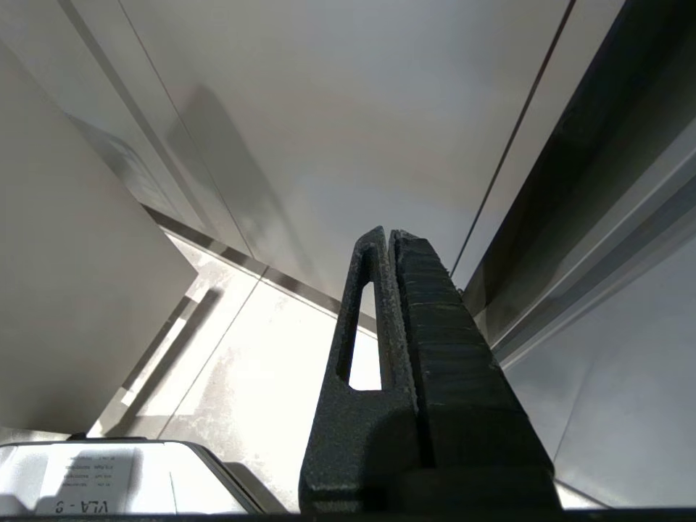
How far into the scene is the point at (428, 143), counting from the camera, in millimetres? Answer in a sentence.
The camera sees the point at (428, 143) at a depth of 348 millimeters.

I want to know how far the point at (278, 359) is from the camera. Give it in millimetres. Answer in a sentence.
The distance from the camera to the point at (278, 359) is 839 millimeters.

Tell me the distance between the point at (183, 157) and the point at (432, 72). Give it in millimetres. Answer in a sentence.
The vector from the point at (183, 157) to the point at (432, 72) has a length of 387 millimeters.

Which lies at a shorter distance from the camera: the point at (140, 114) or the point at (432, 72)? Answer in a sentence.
The nearer to the camera, of the point at (140, 114) and the point at (432, 72), is the point at (432, 72).

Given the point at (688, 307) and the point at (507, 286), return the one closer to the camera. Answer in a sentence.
Of the point at (688, 307) and the point at (507, 286), the lower depth value goes to the point at (688, 307).

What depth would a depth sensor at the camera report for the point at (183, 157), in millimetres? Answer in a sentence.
The camera sees the point at (183, 157) at a depth of 579 millimeters.

